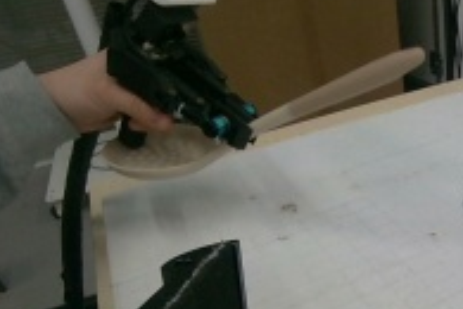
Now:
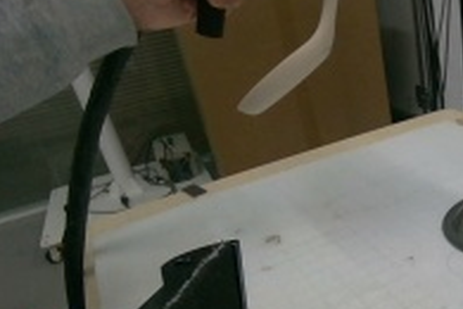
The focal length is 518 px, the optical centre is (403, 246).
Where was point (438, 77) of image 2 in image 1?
[455, 43]
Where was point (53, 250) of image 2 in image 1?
[58, 205]
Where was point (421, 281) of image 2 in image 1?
[443, 259]
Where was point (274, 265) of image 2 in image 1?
[290, 234]
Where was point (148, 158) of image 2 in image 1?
hidden
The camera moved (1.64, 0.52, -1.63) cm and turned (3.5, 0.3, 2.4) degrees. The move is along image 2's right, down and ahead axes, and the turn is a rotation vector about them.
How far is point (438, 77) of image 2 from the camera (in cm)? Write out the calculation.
In image 1: (455, 43)
Lens distortion: small
Corrected for the turn = (455, 43) rotated by (-3.5, -0.3, -2.4) degrees = (443, 77)
Disparity in x = 443 - 438 = 5 px, too small to triangulate
Depth ≈ 164.9 cm
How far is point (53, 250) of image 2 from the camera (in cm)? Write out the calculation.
In image 1: (58, 205)
Lens distortion: small
Corrected for the turn = (58, 205) rotated by (-3.5, -0.3, -2.4) degrees = (54, 251)
Disparity in x = 54 - 53 = 1 px, too small to triangulate
Depth ≈ 205.1 cm
